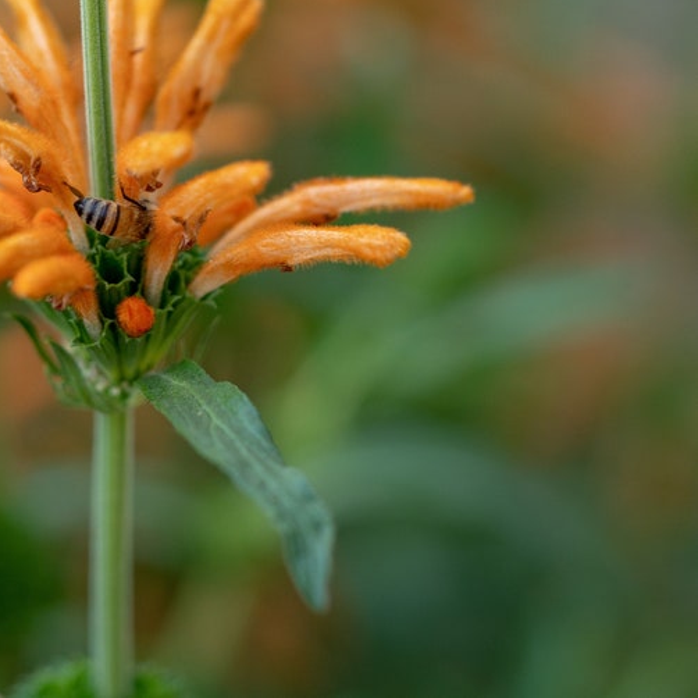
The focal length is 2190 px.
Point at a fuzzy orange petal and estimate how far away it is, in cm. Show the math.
Pixel: (349, 202)
Opposite edges: (218, 241), (466, 185)
Span in pixels = √((466 − 218)² + (241 − 185)²) = 254 px
Real span ≈ 3.8 cm
Distance from the camera = focal length × real span / span in pixels = 2190 × 3.8 / 254 = 32.8 cm
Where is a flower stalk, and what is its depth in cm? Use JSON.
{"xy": [102, 181], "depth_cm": 31.9}
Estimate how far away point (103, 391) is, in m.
0.33
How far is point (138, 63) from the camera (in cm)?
34.4
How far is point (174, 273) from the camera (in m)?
0.33
